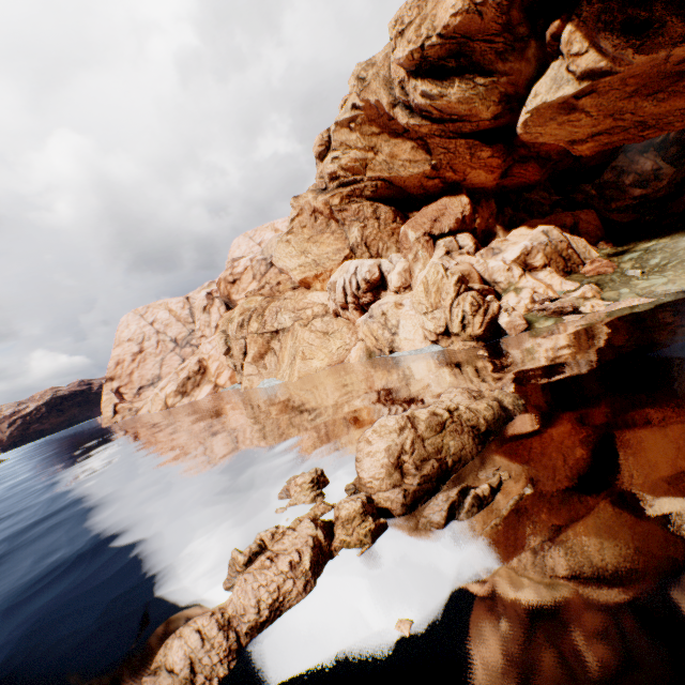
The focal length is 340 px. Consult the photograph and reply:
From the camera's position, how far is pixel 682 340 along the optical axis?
17.2 m

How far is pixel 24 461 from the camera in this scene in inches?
2645

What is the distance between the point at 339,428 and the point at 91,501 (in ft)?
65.3

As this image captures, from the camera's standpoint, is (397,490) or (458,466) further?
(458,466)

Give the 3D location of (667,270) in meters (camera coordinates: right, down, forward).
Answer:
(27.56, -6.13, 29.06)

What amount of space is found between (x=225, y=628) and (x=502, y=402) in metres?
13.5

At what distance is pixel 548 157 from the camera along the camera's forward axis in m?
38.4

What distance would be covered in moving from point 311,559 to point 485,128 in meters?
39.2

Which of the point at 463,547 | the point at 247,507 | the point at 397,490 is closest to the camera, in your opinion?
the point at 463,547

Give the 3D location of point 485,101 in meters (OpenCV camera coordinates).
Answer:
(12.39, -20.92, 29.69)

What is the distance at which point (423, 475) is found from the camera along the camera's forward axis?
12039 mm

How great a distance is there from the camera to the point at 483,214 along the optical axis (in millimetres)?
44469

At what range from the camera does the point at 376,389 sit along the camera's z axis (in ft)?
93.4

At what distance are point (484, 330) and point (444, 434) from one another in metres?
19.0

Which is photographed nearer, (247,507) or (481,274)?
(247,507)

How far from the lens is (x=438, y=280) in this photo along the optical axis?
32.2 meters

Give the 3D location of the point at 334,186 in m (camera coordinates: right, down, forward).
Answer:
(-1.18, -22.90, 50.38)

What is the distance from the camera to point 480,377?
22500 millimetres

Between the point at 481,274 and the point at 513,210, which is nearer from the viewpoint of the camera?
the point at 481,274

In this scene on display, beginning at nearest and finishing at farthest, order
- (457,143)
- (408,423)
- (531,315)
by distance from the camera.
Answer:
(408,423) → (531,315) → (457,143)

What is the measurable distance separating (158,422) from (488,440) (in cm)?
5516

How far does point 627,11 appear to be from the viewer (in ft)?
67.9

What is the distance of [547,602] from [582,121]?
35356 millimetres
